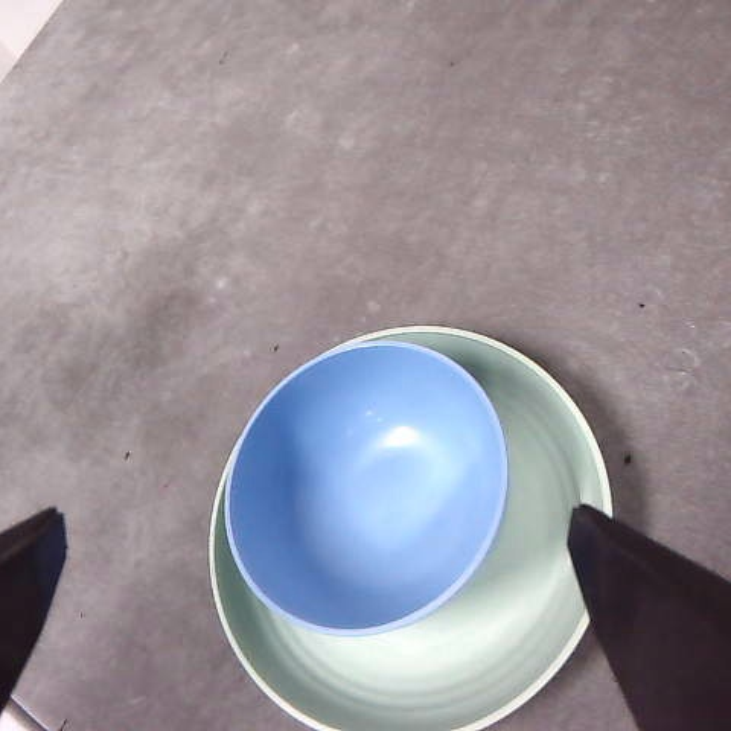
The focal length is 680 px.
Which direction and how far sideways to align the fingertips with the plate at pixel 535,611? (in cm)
9.6 right

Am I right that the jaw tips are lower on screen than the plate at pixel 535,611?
no

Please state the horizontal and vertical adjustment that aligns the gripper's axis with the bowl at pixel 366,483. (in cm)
2.6 right; 12.0 down

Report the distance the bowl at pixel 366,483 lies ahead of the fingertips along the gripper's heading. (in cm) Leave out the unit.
21.3

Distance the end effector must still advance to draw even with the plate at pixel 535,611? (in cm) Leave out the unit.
14.0

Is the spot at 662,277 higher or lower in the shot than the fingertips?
higher

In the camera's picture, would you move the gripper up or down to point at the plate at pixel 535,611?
down

